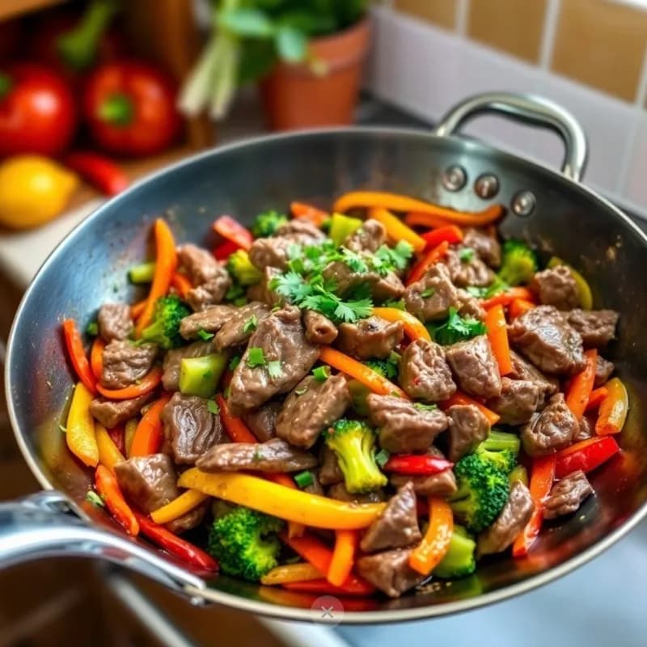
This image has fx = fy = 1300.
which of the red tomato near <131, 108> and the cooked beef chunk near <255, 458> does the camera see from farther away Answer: The red tomato.
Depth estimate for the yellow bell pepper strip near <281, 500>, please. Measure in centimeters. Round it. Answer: Roughly 65 centimetres.
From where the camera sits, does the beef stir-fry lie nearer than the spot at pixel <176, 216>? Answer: Yes.
